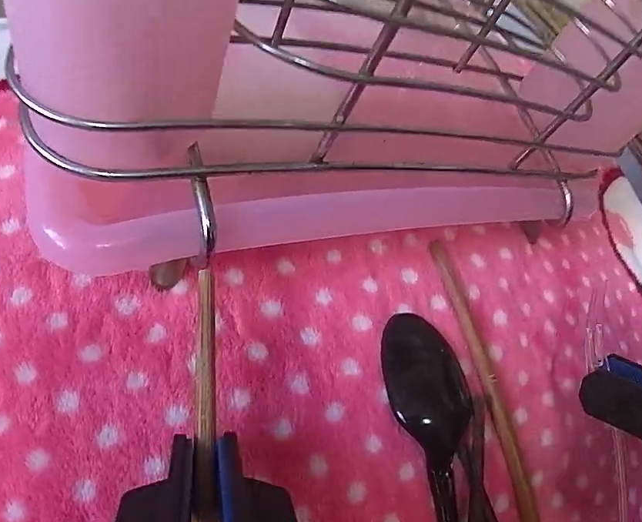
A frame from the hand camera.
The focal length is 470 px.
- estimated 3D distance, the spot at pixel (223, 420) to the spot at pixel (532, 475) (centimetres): 13.0
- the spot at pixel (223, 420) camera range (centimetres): 13.8
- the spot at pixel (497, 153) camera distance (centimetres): 18.9
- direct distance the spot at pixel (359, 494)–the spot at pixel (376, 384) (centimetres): 3.9
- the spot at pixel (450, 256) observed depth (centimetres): 20.7
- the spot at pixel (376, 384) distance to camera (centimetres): 16.4
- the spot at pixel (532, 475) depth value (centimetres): 16.9
